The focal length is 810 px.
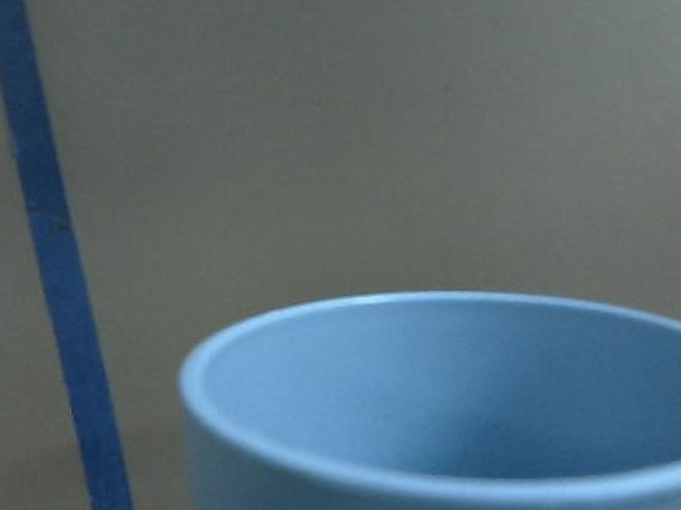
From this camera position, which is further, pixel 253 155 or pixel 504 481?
pixel 253 155

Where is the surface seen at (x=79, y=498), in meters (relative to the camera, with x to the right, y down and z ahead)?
(-0.066, 0.061, 0.208)

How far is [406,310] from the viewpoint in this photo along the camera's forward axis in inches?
6.09

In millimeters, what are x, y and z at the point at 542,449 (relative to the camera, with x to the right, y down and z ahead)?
(37, 36, 147)

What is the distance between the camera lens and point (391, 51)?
21.8 centimetres

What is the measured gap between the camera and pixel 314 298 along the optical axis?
0.704 feet

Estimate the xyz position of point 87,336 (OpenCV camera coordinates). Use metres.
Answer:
(-0.064, 0.021, 0.208)

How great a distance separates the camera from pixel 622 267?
225 mm

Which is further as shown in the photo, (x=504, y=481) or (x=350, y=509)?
(x=504, y=481)

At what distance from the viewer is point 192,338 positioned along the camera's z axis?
0.692 feet

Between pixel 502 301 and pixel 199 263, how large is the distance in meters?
0.086

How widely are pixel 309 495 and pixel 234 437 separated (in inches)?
0.68

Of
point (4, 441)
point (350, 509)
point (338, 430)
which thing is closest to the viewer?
point (350, 509)

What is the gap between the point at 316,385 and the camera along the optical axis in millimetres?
149

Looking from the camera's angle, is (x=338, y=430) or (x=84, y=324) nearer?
(x=338, y=430)

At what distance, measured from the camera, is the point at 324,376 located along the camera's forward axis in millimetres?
149

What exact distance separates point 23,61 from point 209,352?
9.8 centimetres

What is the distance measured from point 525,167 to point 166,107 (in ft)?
0.319

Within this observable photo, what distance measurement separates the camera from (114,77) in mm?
209

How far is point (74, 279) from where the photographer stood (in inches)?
8.18

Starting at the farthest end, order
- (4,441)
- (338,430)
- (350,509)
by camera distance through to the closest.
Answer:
(4,441) → (338,430) → (350,509)

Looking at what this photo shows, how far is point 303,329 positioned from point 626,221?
0.375 ft

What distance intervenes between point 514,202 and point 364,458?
0.102 m
